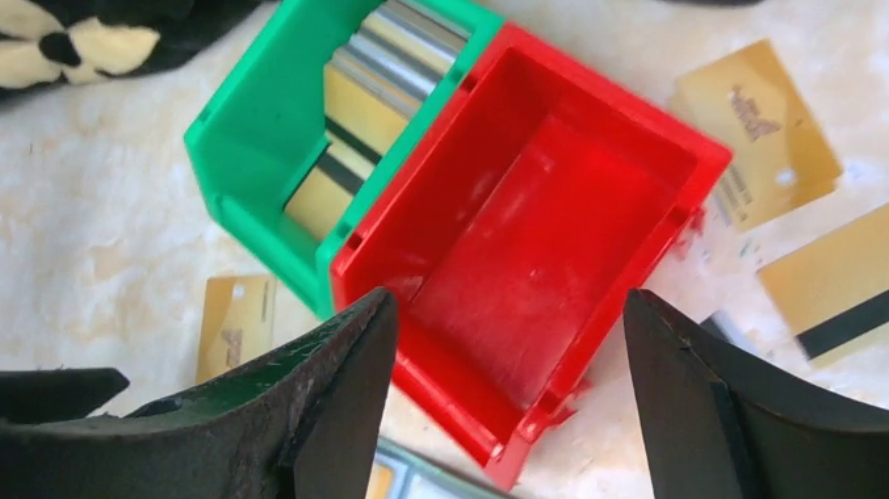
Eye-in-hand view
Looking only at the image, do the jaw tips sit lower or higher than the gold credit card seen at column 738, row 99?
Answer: lower
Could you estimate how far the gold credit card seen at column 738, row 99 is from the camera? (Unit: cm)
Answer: 30.7
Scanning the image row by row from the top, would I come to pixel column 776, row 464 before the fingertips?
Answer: no
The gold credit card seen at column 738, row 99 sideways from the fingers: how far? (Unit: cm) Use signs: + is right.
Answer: +11.8
